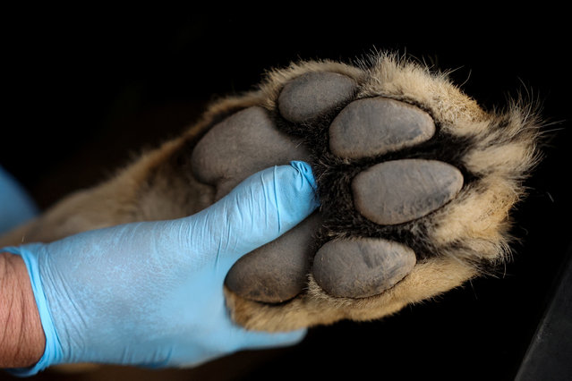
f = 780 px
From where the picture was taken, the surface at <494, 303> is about 45.1 centimeters away.
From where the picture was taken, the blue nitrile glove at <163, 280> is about 40.8 centimeters away.
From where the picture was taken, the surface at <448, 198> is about 33.1 centimeters away.
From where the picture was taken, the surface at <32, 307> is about 40.6 centimeters away.
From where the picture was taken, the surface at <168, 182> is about 45.8 centimeters away.
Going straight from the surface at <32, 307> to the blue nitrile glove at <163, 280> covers 6.9 centimeters.
